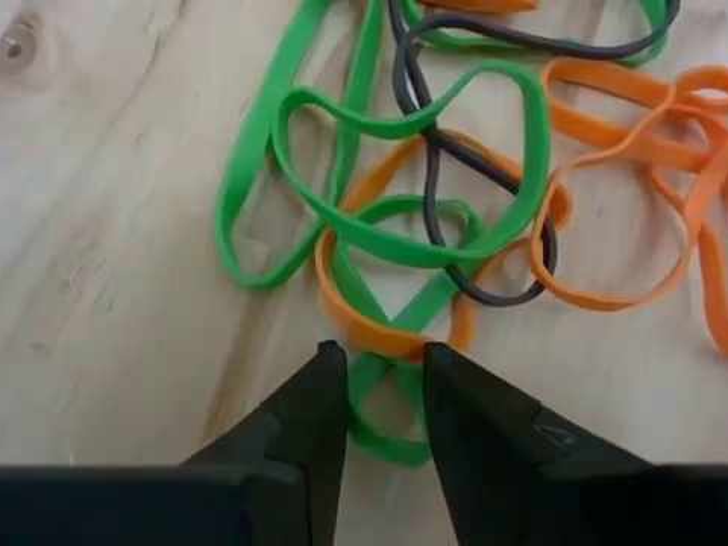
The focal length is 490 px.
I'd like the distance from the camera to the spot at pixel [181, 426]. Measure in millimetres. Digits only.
101

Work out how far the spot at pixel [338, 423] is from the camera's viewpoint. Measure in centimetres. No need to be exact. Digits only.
8

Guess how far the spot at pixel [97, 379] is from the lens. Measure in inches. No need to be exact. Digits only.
4

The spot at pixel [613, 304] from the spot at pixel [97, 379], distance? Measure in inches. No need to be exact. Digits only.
5

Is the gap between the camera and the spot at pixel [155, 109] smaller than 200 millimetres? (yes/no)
Yes

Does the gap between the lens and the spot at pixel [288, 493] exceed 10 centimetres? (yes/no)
No

